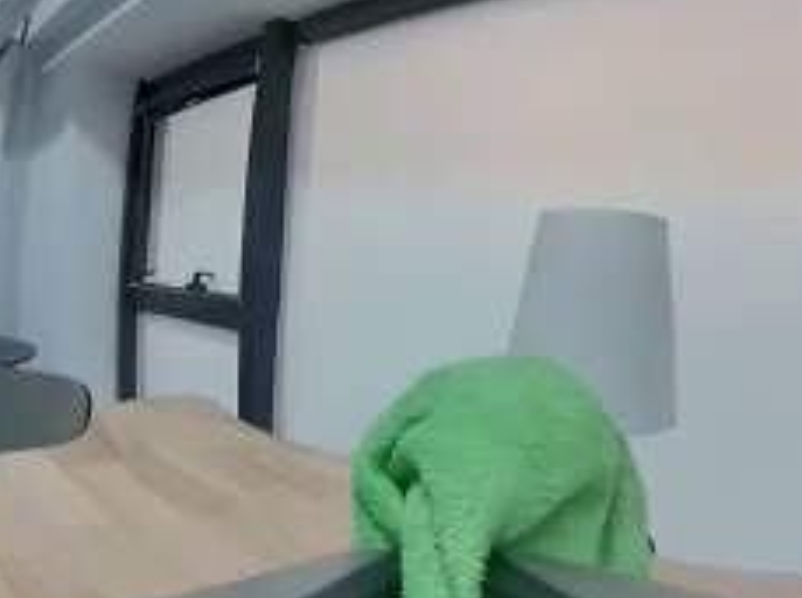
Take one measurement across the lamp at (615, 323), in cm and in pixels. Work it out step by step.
Physical size ≈ 11.9 cm
Opposite edges: (516, 323), (670, 323)
Size in pixels = 670 - 516 = 154 px
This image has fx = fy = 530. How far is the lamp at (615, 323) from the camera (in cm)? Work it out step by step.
Depth = focal length · physical size / size in pixels = 530 · 11.9 / 154 = 41.0 cm
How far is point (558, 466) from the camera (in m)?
0.106
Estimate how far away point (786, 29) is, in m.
0.786
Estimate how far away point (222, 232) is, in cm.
168.1
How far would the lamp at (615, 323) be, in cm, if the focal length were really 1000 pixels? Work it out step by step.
Depth = focal length · physical size / size in pixels = 1000 · 11.9 / 154 = 77.3 cm
